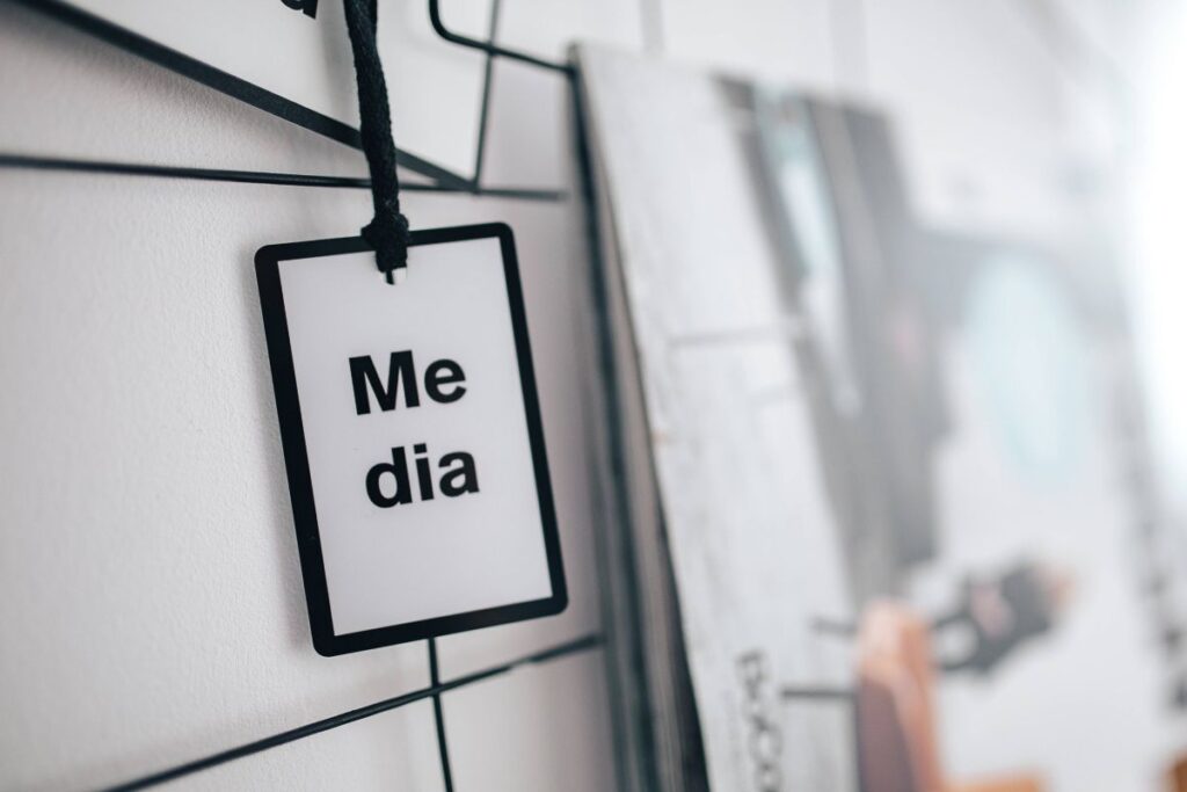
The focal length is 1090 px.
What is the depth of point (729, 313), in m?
0.358
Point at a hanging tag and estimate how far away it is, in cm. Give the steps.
Position in the image: (412, 437)
Opposite edges: (362, 241), (444, 633)
Size in pixels = √((444 - 362)² + (633 - 241)²) = 400 px
Actual size ≈ 9.8 cm
Depth = focal length · actual size / size in pixels = 1090 · 9.8 / 400 = 26.7 cm
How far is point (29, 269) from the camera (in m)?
0.239
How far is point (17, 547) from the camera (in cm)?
23.4
